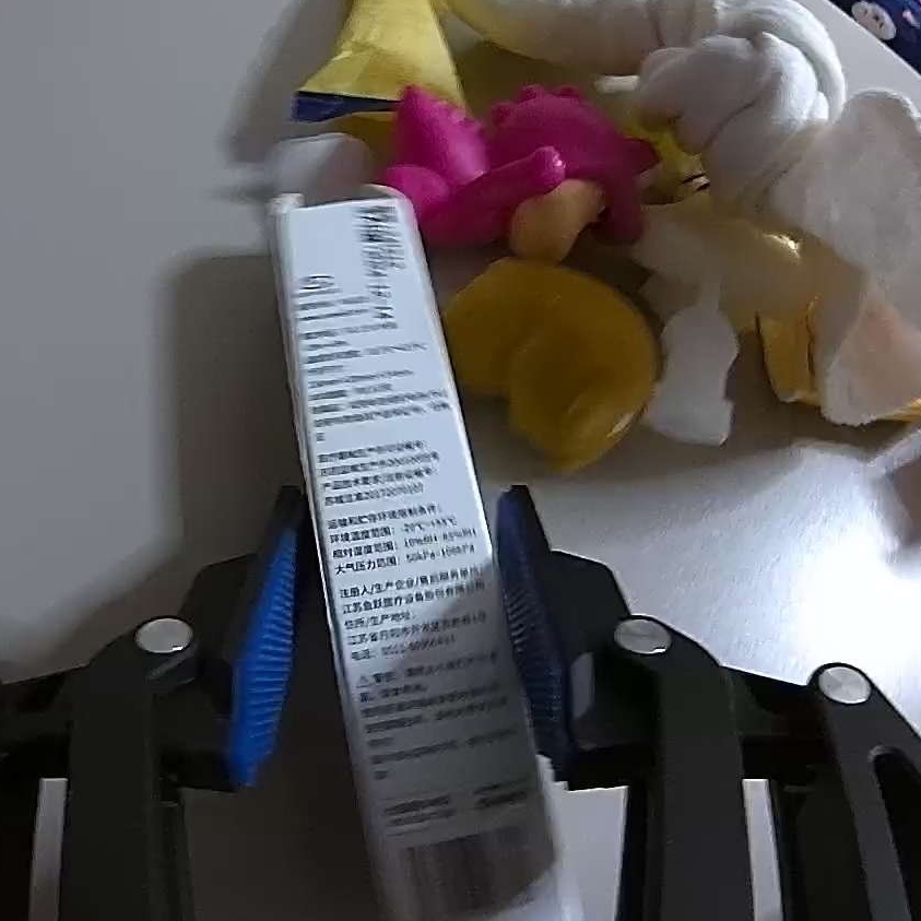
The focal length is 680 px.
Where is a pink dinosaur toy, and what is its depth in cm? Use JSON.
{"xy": [553, 167], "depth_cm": 13.8}
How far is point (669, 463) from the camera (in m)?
0.147
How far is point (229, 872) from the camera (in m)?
0.092
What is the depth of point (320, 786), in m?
0.103
